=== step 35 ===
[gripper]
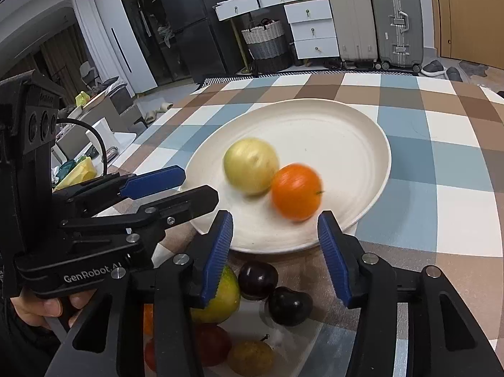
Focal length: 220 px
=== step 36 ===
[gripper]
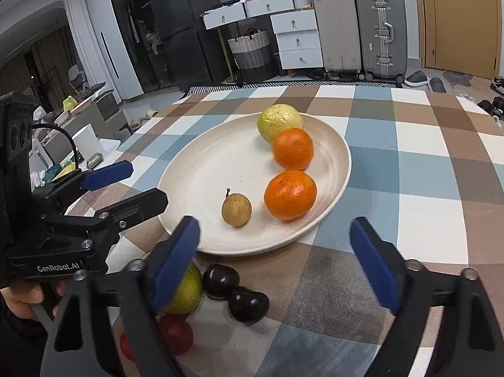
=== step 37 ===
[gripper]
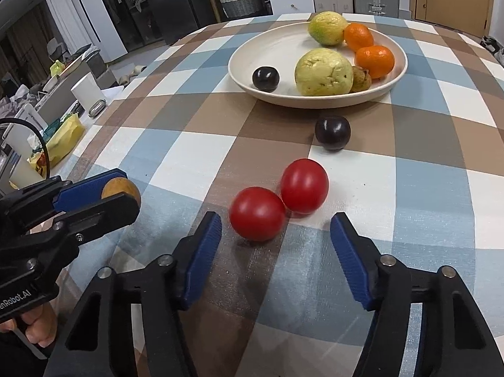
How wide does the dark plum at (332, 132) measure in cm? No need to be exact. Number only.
3

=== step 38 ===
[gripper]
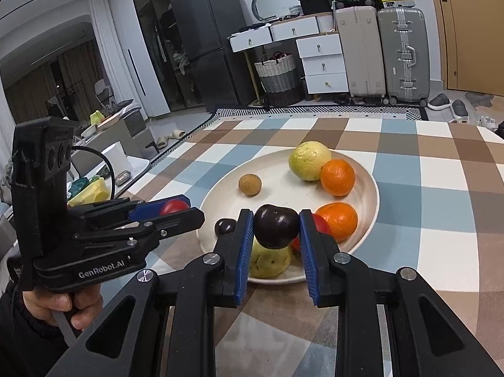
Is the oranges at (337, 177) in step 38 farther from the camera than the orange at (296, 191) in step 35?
Yes.

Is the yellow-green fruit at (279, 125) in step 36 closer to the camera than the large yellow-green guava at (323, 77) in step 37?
No.

